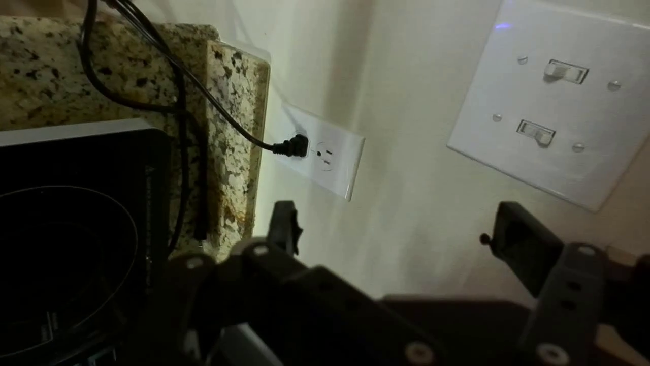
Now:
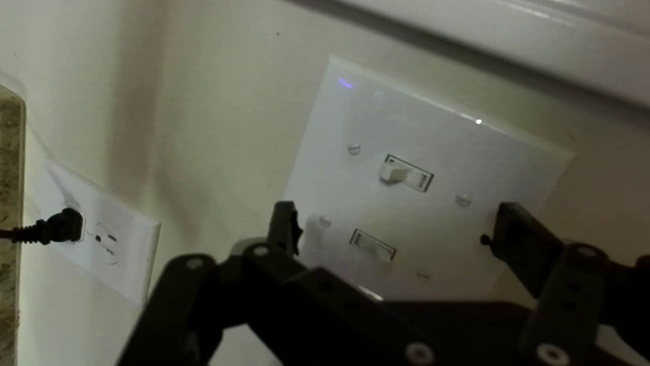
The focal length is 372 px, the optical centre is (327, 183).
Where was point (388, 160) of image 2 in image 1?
[551, 63]
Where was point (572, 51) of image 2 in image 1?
out of view
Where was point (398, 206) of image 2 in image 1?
[558, 97]
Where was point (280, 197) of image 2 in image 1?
[460, 105]
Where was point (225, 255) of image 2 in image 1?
[414, 154]
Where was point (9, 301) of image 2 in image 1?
[250, 207]
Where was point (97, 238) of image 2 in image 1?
[318, 153]
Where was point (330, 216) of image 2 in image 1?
[501, 113]
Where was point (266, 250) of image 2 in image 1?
on the gripper
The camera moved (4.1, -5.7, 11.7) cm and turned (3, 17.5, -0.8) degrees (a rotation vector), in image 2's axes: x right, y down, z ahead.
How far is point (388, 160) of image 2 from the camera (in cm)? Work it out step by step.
In image 1: (551, 63)
Lens distortion: small
Without the rotation = (551, 63) rotated by (-3, -17.5, 0.8) degrees = (416, 99)
Parallax in y = 99 − 160 = -61 px
Pixels from centre = 99 − 183 = -84 px
Depth = (focal length × move down − pixels from centre × move ahead) / parallax = (372 × (-5.7) − (-84) × 11.7) / (-61) = (-2120.4 − (-982.8)) / (-61) = -1137.6 / (-61) = 18.6 cm
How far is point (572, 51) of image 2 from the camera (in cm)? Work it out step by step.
In image 1: out of view, so can't triangulate
Depth ≈ 14.4 cm
